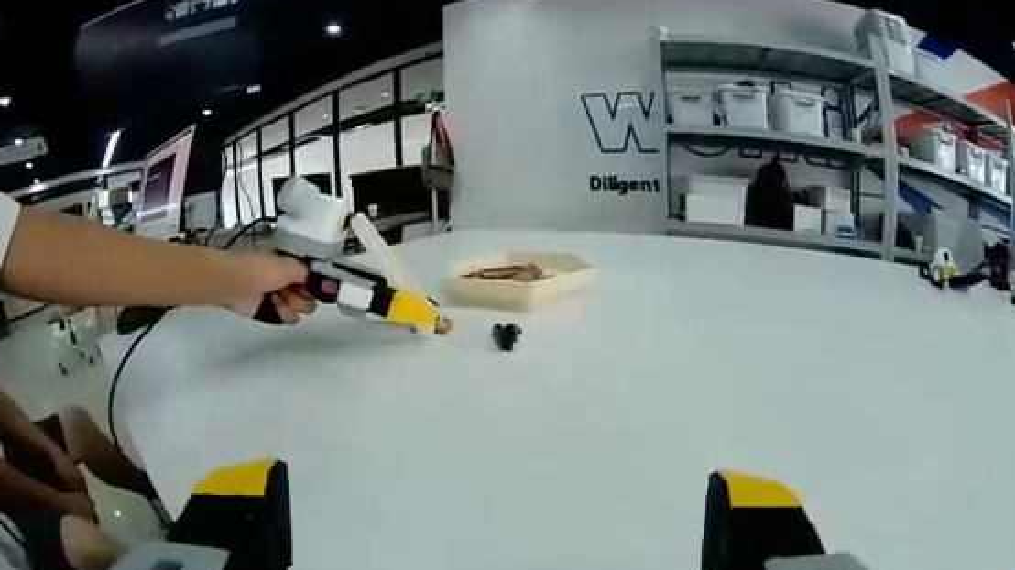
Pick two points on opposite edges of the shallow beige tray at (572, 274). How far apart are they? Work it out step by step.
Real size ≈ 18.1 cm
Opposite edges: (446, 281), (590, 281)
Size in the image = 590 - 446 = 144 px
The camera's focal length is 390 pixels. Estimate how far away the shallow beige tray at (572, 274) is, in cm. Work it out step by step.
Distance = focal length · real size / size in the image = 390 · 18.1 / 144 = 49.0 cm
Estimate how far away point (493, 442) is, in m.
0.215
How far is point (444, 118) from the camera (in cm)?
280.3
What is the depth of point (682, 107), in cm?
176.4
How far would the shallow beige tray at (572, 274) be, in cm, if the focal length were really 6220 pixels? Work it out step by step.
Distance = focal length · real size / size in the image = 6220 · 18.1 / 144 = 781.8 cm
